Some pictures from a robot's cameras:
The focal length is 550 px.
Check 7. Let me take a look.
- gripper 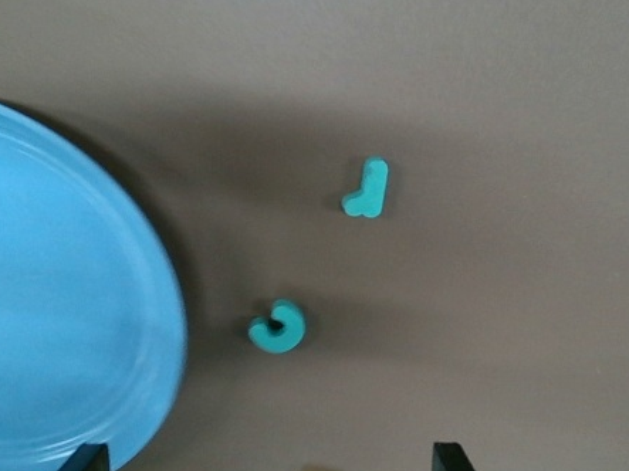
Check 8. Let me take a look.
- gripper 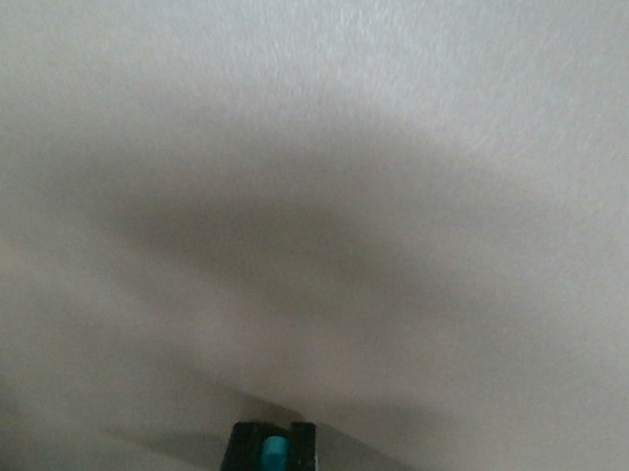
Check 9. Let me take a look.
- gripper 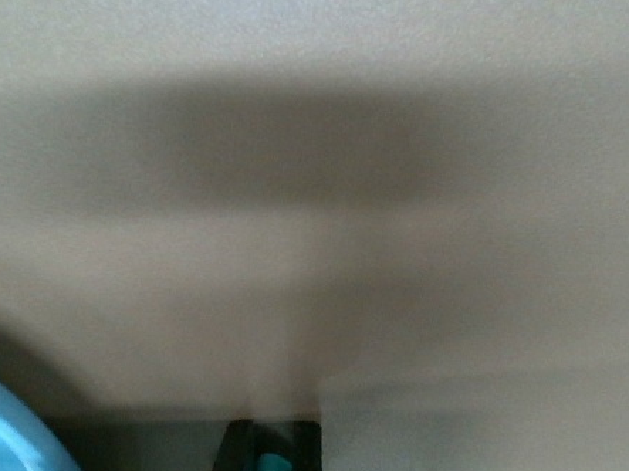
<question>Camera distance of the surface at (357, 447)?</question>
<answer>15.5 centimeters or so.</answer>
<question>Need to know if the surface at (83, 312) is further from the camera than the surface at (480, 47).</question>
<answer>yes</answer>
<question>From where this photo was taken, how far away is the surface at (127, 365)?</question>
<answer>The surface at (127, 365) sits about 14.5 centimeters away.</answer>
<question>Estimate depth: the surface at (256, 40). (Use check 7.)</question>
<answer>21.4 centimeters or so.</answer>
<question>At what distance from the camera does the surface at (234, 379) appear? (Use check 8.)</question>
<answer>Close to 15.3 centimeters.</answer>
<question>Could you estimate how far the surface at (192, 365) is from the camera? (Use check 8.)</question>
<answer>Close to 15.2 centimeters.</answer>
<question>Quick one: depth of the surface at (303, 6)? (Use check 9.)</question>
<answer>I'd estimate 11.7 centimeters.</answer>
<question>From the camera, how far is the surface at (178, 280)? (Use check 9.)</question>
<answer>Somewhere near 13.8 centimeters.</answer>
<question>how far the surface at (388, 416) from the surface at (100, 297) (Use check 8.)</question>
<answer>It's about 8.7 centimeters.</answer>
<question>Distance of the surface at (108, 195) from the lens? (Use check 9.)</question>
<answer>It's roughly 13.0 centimeters from the lens.</answer>
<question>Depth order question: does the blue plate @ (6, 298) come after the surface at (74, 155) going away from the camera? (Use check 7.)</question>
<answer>yes</answer>
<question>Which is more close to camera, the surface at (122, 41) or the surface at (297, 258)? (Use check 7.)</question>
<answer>The surface at (122, 41) is nearer.</answer>
